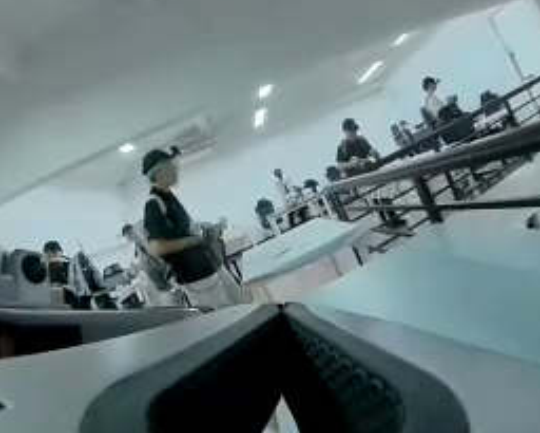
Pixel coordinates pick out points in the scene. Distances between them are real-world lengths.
Straight-line distance, point x=81, y=7 to point x=304, y=26: 225 centimeters.
Point x=355, y=284 sits 115 centimeters from the camera.
Checking point x=484, y=205 against point x=81, y=7, the farther from the camera turns out to be point x=81, y=7.
